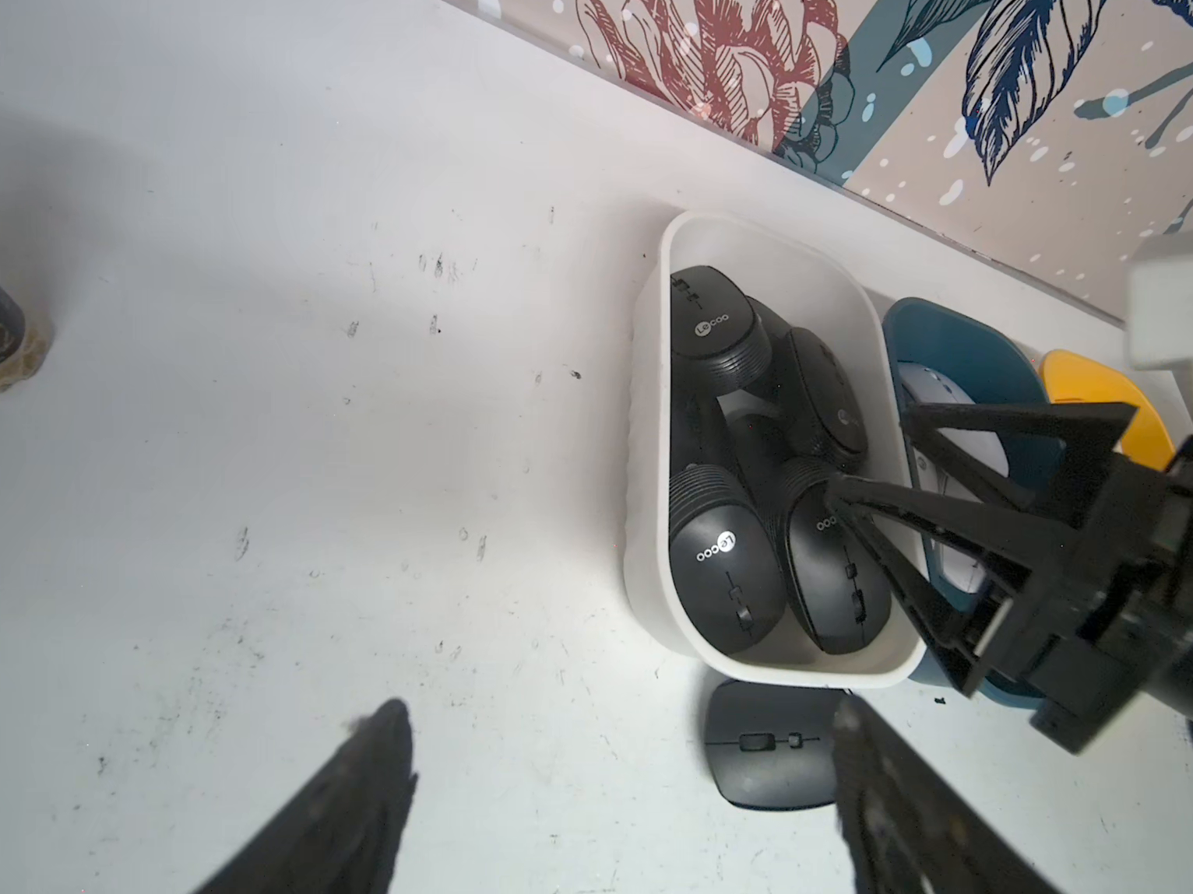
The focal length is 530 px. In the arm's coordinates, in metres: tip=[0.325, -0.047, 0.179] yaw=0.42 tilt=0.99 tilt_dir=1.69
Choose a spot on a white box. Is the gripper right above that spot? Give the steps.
White box: pixel (645, 468)
Where the gripper would land: (465, 707)
Gap right in the picture ~ 0.065 m
Gap up in the picture ~ 0.097 m
Picture right, in the arm's axes = (cos(yaw), sin(yaw)) = (cos(0.42), sin(0.42)) = (0.913, 0.408)
Picture up, in the arm's axes = (-sin(yaw), cos(yaw)) = (-0.408, 0.913)
Move = gap right * picture right + gap up * picture up = 0.065 * (0.913, 0.408) + 0.097 * (-0.408, 0.913) = (0.020, 0.115) m
New position = tip + move = (0.325, -0.047) + (0.020, 0.115) = (0.345, 0.068) m
Length of the move = sqrt(0.020**2 + 0.115**2) = 0.117 m
Lined up (within 0.02 m)? 0.117 >= 0.02, so no
